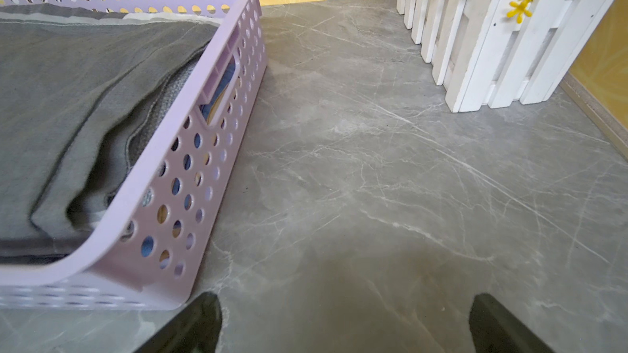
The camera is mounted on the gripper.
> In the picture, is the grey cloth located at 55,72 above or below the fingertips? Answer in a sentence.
In the picture, the grey cloth located at 55,72 is above the fingertips.
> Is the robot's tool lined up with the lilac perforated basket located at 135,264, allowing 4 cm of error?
no
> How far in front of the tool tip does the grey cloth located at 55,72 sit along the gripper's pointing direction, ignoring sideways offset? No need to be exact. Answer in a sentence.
In the pointing direction, the distance still to close between the jaws and the grey cloth located at 55,72 is 11 cm.
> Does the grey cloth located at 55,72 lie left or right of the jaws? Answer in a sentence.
In the photo, the grey cloth located at 55,72 is found to the left of the gripper.
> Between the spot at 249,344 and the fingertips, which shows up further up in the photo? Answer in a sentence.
In the photo, the fingertips appear further up.
